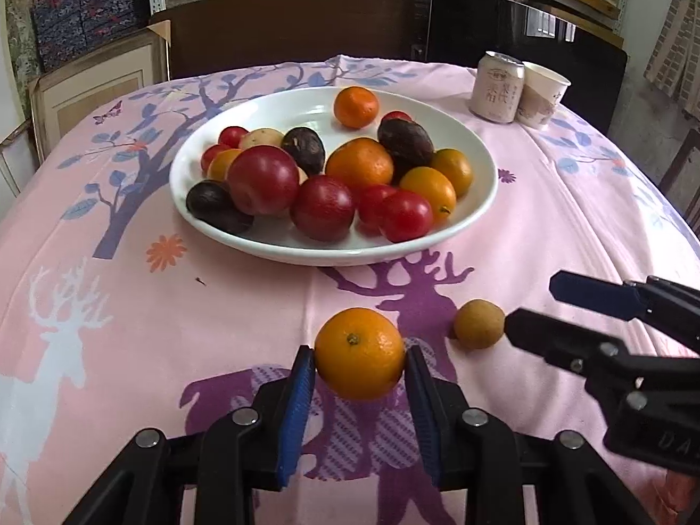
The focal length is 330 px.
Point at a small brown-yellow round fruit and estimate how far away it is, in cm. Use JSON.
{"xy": [479, 324], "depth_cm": 15.8}
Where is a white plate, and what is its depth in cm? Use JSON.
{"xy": [475, 212], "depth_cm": 18.6}
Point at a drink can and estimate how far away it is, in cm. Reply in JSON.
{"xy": [500, 87], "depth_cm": 33.3}
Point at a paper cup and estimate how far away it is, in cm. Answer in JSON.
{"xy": [544, 95], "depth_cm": 33.1}
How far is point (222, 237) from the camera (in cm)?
16.3
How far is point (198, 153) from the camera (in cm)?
23.8
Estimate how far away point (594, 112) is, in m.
1.023
